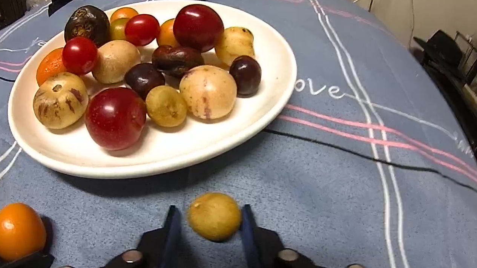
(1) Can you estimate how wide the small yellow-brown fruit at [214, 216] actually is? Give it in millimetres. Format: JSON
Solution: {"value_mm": 26}
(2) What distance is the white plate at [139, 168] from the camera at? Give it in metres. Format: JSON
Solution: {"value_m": 0.105}
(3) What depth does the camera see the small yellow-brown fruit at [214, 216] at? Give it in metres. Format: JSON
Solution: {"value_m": 0.108}
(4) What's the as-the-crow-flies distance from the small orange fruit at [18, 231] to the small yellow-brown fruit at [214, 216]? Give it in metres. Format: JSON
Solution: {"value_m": 0.106}
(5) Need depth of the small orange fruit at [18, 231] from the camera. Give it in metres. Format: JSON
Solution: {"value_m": 0.085}
